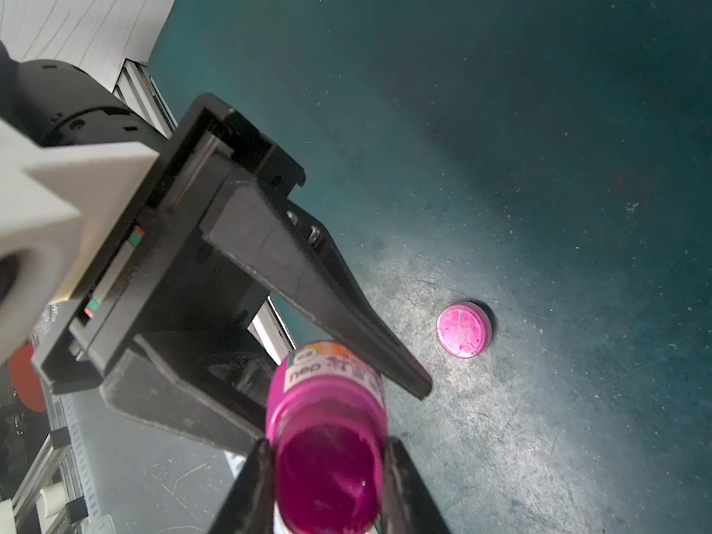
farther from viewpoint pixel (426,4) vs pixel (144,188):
pixel (426,4)
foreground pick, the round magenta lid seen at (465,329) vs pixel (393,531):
pixel (393,531)
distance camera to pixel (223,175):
11.0 centimetres
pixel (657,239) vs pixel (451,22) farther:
pixel (451,22)
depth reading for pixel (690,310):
21.6 centimetres
